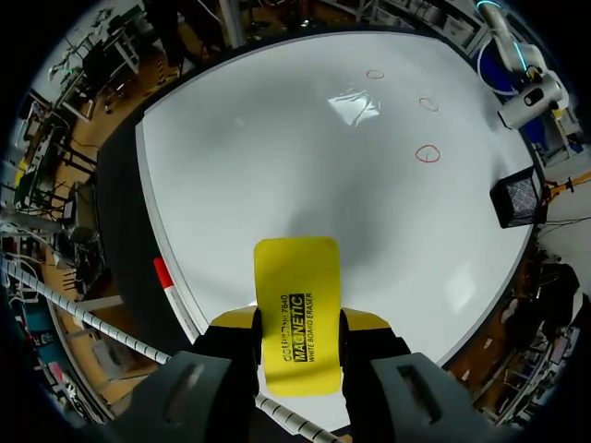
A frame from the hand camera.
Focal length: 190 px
From the camera's viewpoint, the closer of the spot at pixel (261, 146) and the eraser at (297, 287) is the eraser at (297, 287).
Relative to the camera, the spot at pixel (335, 262) sits at a depth of 10.2 cm.
The distance from the camera to the spot at pixel (291, 83) exceeds that to the spot at pixel (199, 321) by 4.2 cm.
As the crow flies, the eraser at (297, 287) to the spot at pixel (335, 262) is 2.4 cm.
Judging by eye, the spot at pixel (379, 227) is 19.4 cm from the camera.
